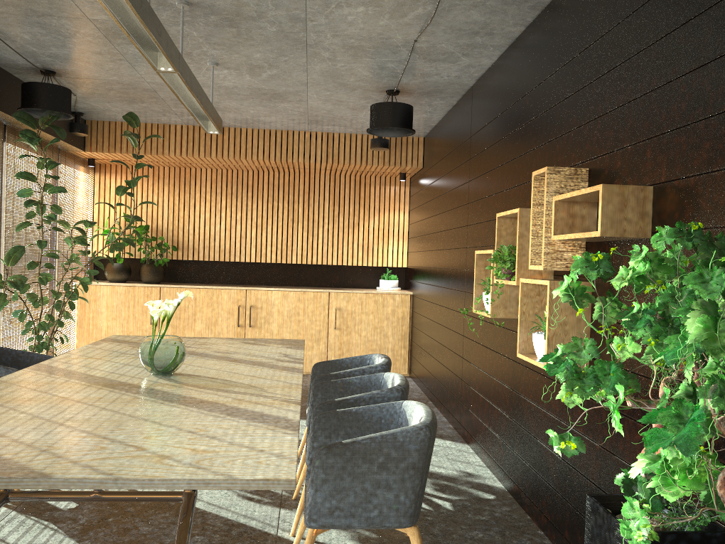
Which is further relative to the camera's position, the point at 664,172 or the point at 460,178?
the point at 460,178

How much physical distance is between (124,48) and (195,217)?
445cm

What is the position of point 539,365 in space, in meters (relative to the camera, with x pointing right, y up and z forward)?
(1.00, -0.53, 3.56)

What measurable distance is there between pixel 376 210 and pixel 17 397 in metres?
7.20

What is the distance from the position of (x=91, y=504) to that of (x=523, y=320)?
3124 millimetres

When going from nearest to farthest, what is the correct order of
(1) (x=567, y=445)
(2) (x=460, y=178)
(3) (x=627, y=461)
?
1. (1) (x=567, y=445)
2. (3) (x=627, y=461)
3. (2) (x=460, y=178)

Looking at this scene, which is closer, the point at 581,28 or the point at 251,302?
the point at 581,28

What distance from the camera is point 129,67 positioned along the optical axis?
6.06m

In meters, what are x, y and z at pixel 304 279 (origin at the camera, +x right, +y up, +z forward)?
(-0.93, -0.11, 10.14)

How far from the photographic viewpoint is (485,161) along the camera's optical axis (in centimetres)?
569

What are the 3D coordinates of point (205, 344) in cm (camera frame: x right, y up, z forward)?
(-138, -64, 555)

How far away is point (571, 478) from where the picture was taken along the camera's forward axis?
3.66 m

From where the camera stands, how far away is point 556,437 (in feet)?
6.87

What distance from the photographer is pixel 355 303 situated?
9.41m

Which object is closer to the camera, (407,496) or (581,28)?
(407,496)

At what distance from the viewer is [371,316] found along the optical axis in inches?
371

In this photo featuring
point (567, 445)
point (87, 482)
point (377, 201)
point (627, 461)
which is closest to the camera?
point (567, 445)

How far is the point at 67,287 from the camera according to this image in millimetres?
7122

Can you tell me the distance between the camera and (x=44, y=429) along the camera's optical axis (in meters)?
2.73

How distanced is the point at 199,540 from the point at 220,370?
1081mm

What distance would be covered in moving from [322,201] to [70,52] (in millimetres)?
4794

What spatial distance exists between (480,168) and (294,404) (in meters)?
3.36

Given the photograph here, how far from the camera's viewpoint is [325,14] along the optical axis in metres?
4.60
